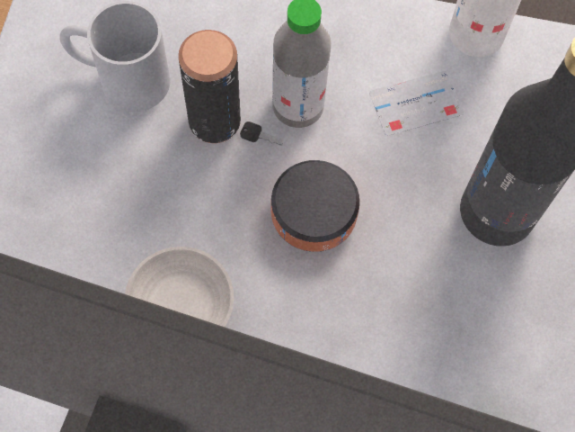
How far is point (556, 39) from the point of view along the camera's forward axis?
1044 mm

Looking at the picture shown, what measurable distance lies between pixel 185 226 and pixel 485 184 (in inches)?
11.47

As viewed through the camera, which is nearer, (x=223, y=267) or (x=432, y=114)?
(x=223, y=267)

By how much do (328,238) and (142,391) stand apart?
39.1 centimetres

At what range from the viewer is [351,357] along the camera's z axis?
2.987 feet

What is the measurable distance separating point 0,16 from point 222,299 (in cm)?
129.8

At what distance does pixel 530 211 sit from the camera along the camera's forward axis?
0.873m

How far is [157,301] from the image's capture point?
3.026 feet

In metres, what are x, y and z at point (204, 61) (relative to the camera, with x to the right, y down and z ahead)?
(-0.074, -0.137, 0.871)

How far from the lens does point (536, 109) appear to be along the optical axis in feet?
2.487

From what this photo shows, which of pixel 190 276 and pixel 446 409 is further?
pixel 190 276

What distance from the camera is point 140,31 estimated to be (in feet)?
3.226

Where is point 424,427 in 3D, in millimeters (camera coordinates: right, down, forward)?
(56, 87, 403)

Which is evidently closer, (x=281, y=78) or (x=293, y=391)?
(x=293, y=391)

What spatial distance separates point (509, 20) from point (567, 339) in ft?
1.054

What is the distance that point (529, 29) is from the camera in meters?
1.048

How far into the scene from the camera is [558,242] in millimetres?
958

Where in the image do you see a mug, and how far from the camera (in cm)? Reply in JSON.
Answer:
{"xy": [124, 43], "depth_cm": 100.2}
